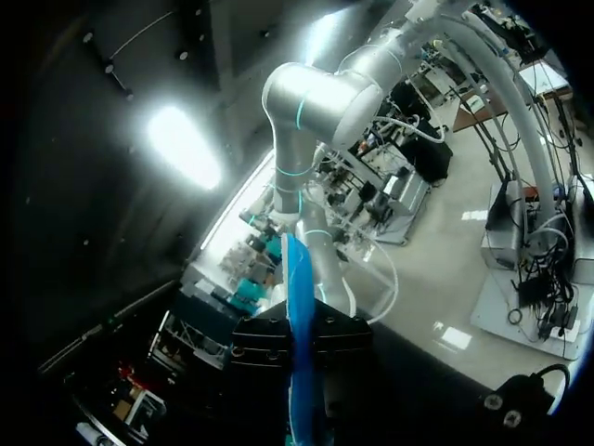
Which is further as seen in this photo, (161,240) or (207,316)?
(161,240)

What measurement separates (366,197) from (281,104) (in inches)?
85.98

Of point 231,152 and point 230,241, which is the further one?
point 230,241

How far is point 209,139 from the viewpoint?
3.141 m

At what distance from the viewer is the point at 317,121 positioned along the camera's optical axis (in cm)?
26.9

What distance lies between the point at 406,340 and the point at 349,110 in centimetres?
49.2

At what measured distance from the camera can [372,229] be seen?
225.8 centimetres

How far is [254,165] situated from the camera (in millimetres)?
5658

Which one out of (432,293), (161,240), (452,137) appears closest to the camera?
(432,293)

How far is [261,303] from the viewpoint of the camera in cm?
159.8

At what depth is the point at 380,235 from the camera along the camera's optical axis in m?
2.023

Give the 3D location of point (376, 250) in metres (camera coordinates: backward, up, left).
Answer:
(-2.067, -0.234, -0.814)

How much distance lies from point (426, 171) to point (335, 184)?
2173mm

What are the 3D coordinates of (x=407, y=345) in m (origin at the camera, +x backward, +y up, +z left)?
(-0.353, -0.271, -0.246)

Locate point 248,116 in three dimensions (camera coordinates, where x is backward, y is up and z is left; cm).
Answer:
(-379.8, 254.6, 123.7)

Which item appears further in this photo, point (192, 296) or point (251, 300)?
point (251, 300)

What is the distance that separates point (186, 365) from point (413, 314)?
14.485ft

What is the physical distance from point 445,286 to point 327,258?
3.602 ft

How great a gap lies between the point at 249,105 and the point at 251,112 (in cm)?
35.4

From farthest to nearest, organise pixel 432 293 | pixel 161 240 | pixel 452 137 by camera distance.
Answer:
pixel 161 240
pixel 452 137
pixel 432 293

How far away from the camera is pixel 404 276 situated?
145.0 cm

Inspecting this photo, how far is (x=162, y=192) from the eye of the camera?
9.695ft

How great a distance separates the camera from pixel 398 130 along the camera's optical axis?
1.758 m
